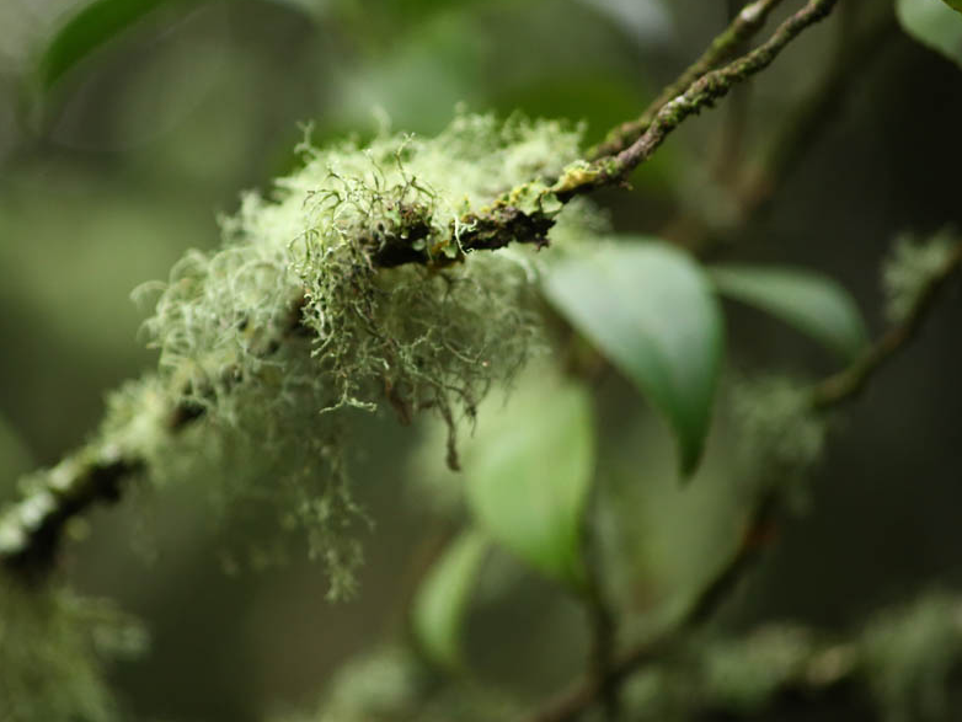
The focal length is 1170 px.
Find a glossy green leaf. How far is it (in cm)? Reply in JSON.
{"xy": [650, 326], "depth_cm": 28.5}
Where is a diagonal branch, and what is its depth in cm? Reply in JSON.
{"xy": [117, 470], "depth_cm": 28.0}
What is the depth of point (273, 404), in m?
0.26
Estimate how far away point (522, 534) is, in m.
0.30
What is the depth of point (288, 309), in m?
0.24
